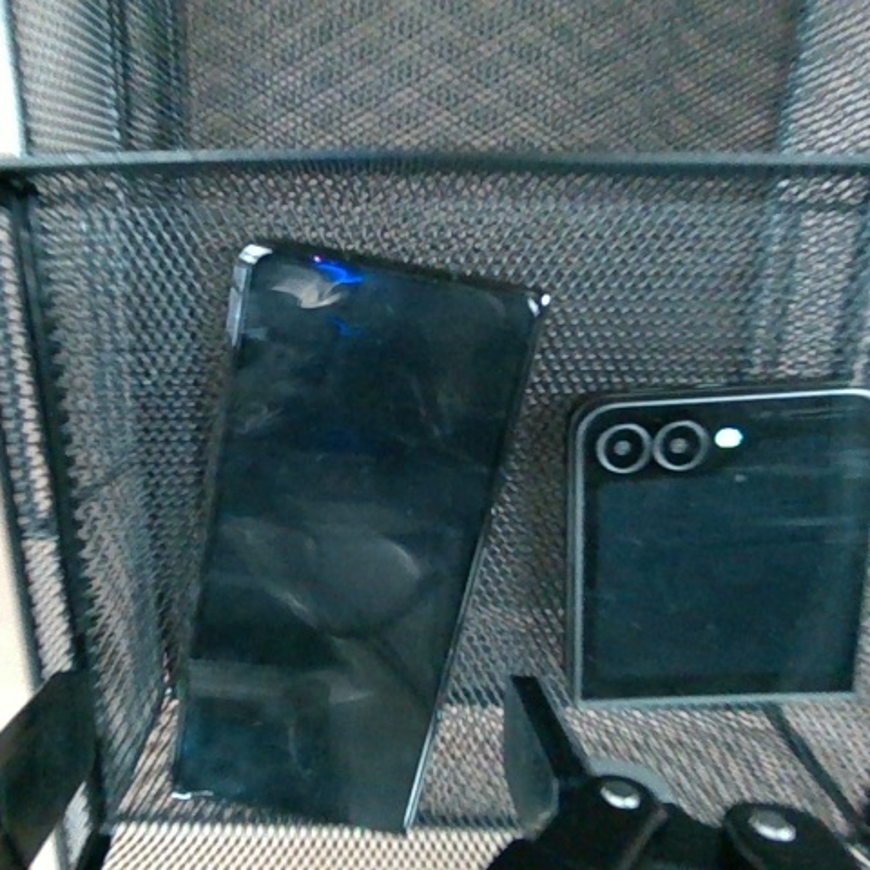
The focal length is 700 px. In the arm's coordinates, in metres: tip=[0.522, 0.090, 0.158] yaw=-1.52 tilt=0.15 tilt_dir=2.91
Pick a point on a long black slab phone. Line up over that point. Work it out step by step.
Long black slab phone: pixel (347, 580)
Where the gripper would land: (312, 638)
Error right in the image ~ 0.009 m
Error up in the image ~ 0.018 m
Image right, in the arm's axes = (cos(yaw), sin(yaw)) = (cos(-1.52), sin(-1.52)) = (0.051, -0.999)
Image up, in the arm's axes = (-sin(yaw), cos(yaw)) = (0.999, 0.051)
Move = error right * image right + error up * image up = 0.009 * (0.051, -0.999) + 0.018 * (0.999, 0.051) = (0.018, -0.008) m
Goal = tip + move = (0.522, 0.090) + (0.018, -0.008) = (0.540, 0.082) m
Length of the move = sqrt(0.018**2 + (-0.008)**2) = 0.01970 m
Lined up to begin with (within 0.02 m)? 0.01970 < 0.02, so yes
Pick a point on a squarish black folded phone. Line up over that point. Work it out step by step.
Squarish black folded phone: pixel (724, 546)
Where the gripper would land: (312, 638)
Error right in the image ~ 0.102 m
Error up in the image ~ 0.029 m
Image right, in the arm's axes = (cos(yaw), sin(yaw)) = (cos(-1.52), sin(-1.52)) = (0.051, -0.999)
Image up, in the arm's axes = (-sin(yaw), cos(yaw)) = (0.999, 0.051)
Move = error right * image right + error up * image up = 0.102 * (0.051, -0.999) + 0.029 * (0.999, 0.051) = (0.034, -0.100) m
Goal = tip + move = (0.522, 0.090) + (0.034, -0.100) = (0.556, -0.010) m
Length of the move = sqrt(0.034**2 + (-0.100)**2) = 0.106 m
Lined up to begin with (within 0.02 m)? 0.106 >= 0.02, so no
